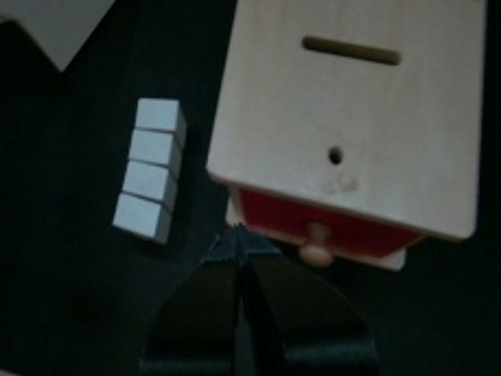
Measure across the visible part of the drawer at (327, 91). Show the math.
Real size ≈ 14.9 cm
Edge pixels: (222, 83), (479, 104)
Apparent size = √((479 − 222)² + (104 − 83)²) = 258 px
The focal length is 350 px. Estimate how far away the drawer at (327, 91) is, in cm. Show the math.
Distance = focal length × real size ÷ apparent size = 350 × 14.9 ÷ 258 = 20.2 cm
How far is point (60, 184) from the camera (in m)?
0.341
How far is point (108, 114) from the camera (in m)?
0.351
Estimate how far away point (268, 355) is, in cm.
9.7
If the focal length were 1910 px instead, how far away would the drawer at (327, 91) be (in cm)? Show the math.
Distance = focal length × real size ÷ apparent size = 1910 × 14.9 ÷ 258 = 110.3 cm
